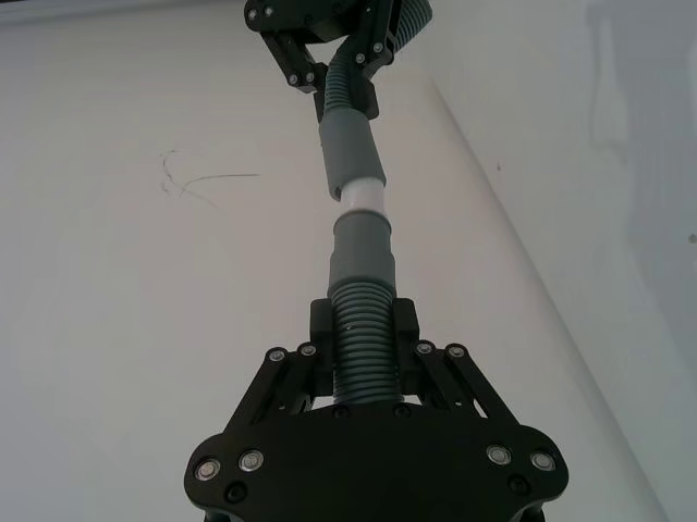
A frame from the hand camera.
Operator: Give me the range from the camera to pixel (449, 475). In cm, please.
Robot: 10.3 centimeters
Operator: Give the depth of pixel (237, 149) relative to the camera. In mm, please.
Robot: 610 millimeters
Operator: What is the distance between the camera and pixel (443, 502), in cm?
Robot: 9.6 centimeters
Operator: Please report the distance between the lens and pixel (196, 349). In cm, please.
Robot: 47.9 centimeters
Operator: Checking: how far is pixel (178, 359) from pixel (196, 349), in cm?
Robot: 2.2 centimeters
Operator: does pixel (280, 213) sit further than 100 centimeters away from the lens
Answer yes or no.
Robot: no
